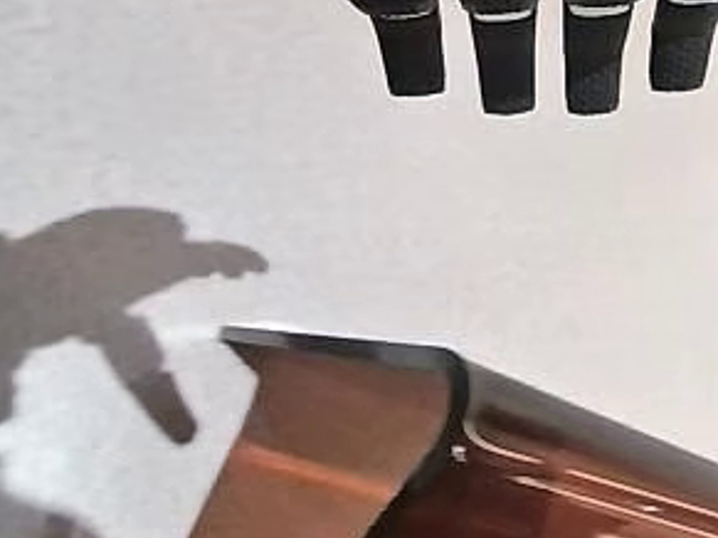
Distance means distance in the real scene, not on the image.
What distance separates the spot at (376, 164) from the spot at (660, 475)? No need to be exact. Roughly 41 cm.
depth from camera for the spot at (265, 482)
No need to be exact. Roughly 60 cm.
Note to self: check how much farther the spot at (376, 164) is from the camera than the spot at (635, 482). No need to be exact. Roughly 35 cm.
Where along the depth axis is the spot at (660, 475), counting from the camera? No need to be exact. Roughly 34 cm.
